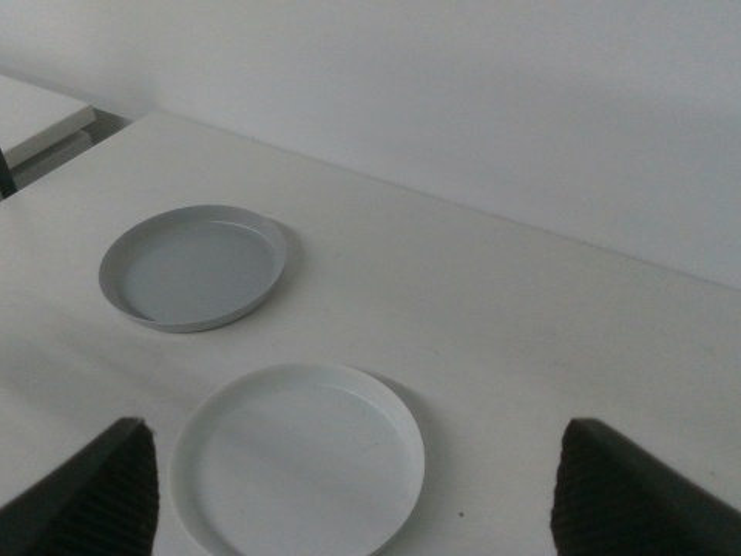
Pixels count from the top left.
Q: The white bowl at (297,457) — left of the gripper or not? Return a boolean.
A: true
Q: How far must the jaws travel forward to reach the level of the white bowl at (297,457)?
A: 34.4 cm
